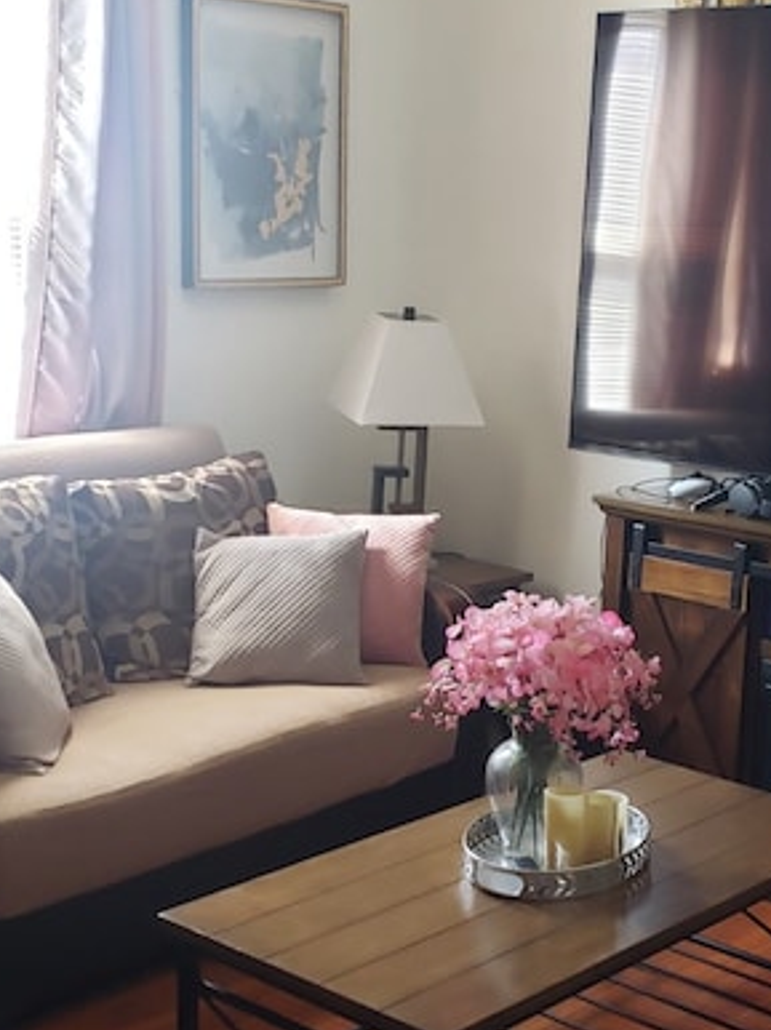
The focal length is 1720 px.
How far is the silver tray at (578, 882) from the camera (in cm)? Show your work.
Edge pixels: (462, 862), (649, 850)
Real span ≈ 29.1 cm
Apparent span = √((649 − 462)² + (862 − 850)²) = 187 px
Distance from the camera = focal length × real span / apparent span = 1720 × 29.1 / 187 = 267.7 cm
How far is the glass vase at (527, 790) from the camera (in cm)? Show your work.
Edge pixels: (553, 738), (505, 856)
Real span ≈ 20.2 cm
Apparent span = √((553 − 505)² + (856 − 738)²) = 127 px
Distance from the camera = focal length × real span / apparent span = 1720 × 20.2 / 127 = 273.6 cm
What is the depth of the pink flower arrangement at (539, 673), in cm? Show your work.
Edge pixels: (443, 648), (657, 694)
Real span ≈ 33.9 cm
Apparent span = √((657 − 443)² + (694 − 648)²) = 219 px
Distance from the camera = focal length × real span / apparent span = 1720 × 33.9 / 219 = 266.2 cm
